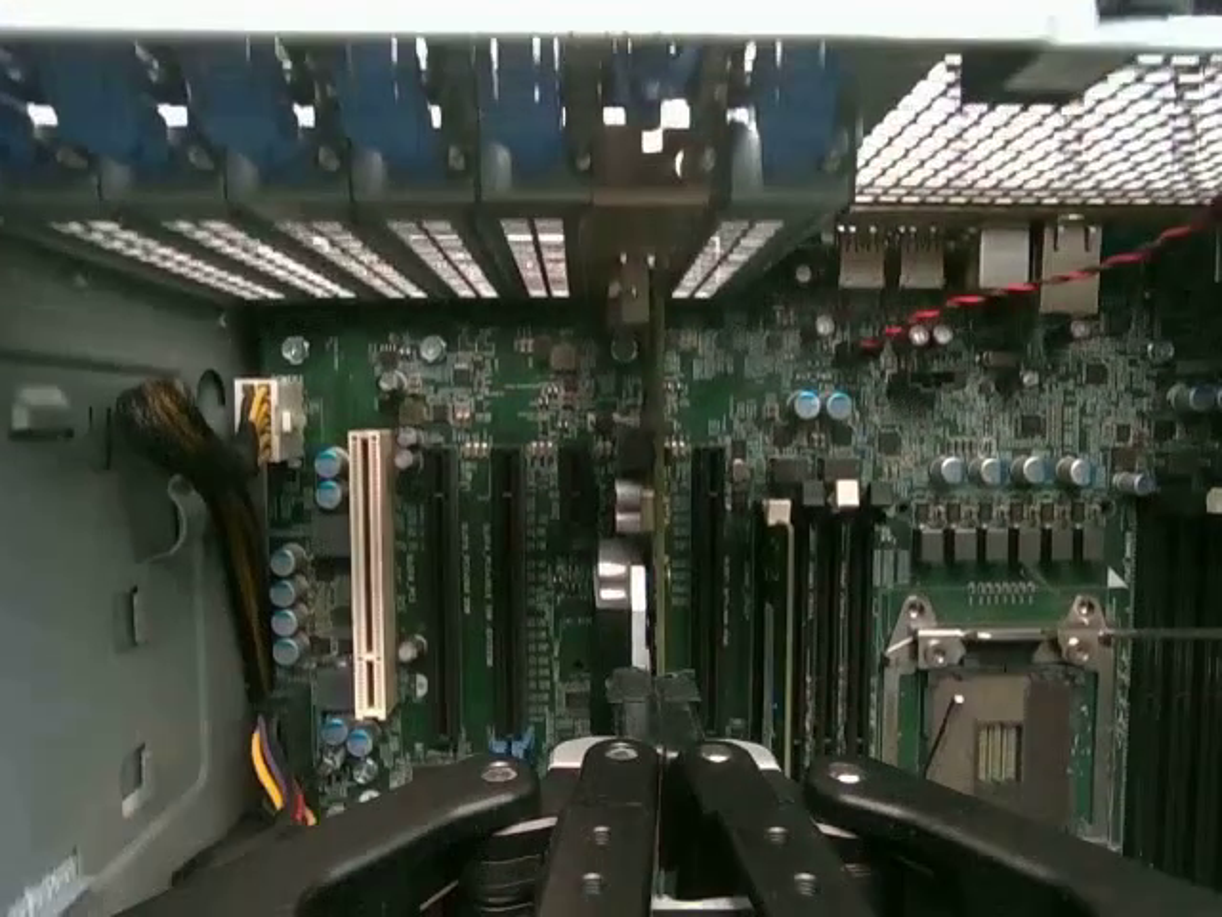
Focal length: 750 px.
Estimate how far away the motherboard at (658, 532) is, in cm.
23.9
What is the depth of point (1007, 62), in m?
0.096
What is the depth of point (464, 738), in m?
0.236
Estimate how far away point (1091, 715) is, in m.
0.242
